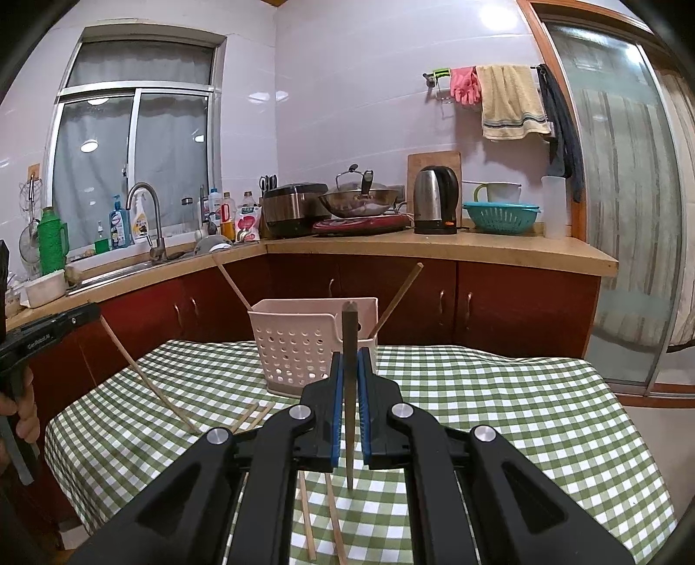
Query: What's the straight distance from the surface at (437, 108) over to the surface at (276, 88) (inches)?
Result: 49.5
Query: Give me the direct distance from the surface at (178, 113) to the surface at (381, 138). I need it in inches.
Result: 52.5
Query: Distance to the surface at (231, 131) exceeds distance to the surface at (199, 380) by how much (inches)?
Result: 34.7
